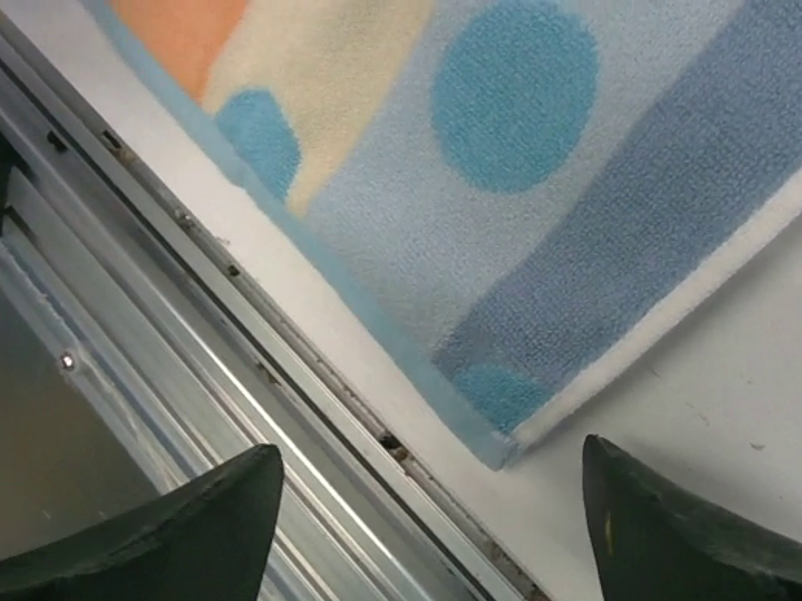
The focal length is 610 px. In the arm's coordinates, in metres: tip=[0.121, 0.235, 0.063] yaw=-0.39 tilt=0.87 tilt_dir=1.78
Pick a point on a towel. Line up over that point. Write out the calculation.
Towel: at (574, 170)
Going straight down, the gripper lands at: (497, 423)
Offset right in the picture ≈ 0.022 m
Offset up in the picture ≈ 0.067 m
Picture right, in the arm's axes = (cos(yaw), sin(yaw)) = (cos(-0.39), sin(-0.39)) = (0.925, -0.380)
Picture up, in the arm's axes = (-sin(yaw), cos(yaw)) = (0.380, 0.925)
Move = offset right × picture right + offset up × picture up = 0.022 × (0.925, -0.380) + 0.067 × (0.380, 0.925) = (0.046, 0.054) m
Target = tip + move = (0.121, 0.235) + (0.046, 0.054) = (0.167, 0.289) m
Length of the move = √(0.046² + 0.054²) = 0.071 m
Lined up before the move (within 0.02 m)? 0.071 ≥ 0.02, so no
